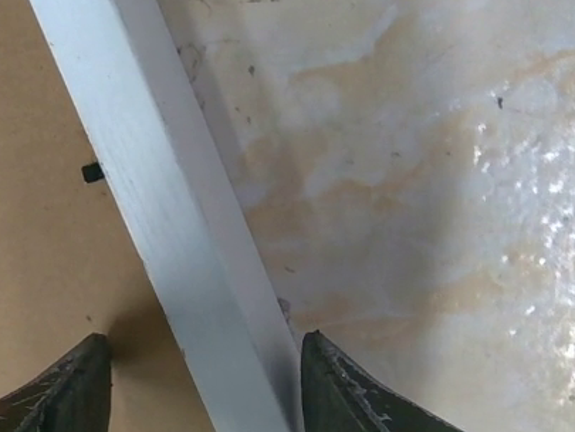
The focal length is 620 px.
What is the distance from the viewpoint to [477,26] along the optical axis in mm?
135

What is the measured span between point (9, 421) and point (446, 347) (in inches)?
4.05

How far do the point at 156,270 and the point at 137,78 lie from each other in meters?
0.04

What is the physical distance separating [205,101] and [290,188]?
0.03m

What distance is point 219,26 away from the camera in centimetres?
14.6

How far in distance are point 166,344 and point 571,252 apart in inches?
3.83

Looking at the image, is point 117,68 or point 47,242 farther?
point 47,242

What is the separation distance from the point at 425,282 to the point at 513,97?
0.147 feet

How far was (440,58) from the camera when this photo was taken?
0.453 ft

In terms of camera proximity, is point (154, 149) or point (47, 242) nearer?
point (154, 149)

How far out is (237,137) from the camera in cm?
15.0

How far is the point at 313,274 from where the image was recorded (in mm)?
153

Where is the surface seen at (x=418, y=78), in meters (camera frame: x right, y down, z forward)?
(0.028, -0.030, 0.140)

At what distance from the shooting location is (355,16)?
14.0cm

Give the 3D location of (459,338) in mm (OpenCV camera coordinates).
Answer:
(41, 29, 149)

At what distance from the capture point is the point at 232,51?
146mm

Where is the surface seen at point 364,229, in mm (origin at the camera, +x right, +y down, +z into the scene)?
(18, 3, 149)

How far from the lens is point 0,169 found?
15.2 centimetres

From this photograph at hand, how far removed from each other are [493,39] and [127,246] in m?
0.10

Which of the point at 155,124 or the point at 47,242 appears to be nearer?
the point at 155,124

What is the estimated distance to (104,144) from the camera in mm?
134
